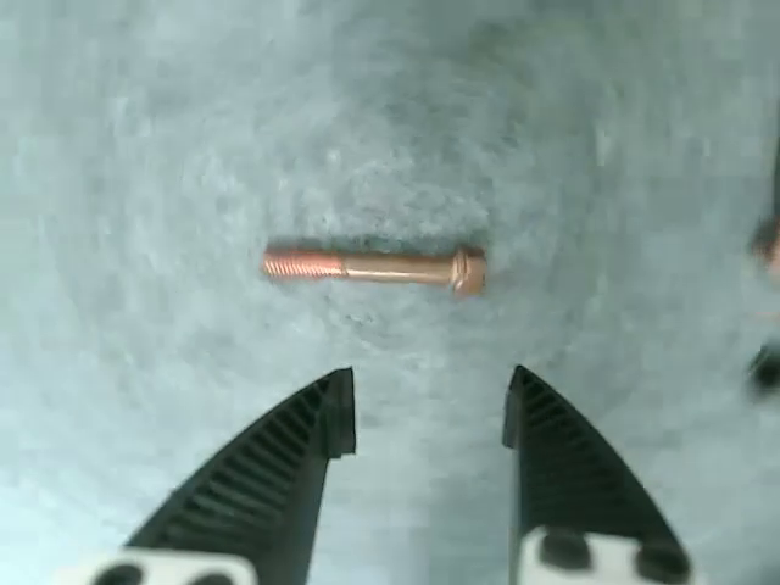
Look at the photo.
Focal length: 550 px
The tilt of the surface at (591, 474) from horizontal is 84 deg.
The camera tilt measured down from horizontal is 66 deg.
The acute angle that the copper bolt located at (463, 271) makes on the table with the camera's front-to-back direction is 81 deg.
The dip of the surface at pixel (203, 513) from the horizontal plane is 85 deg.
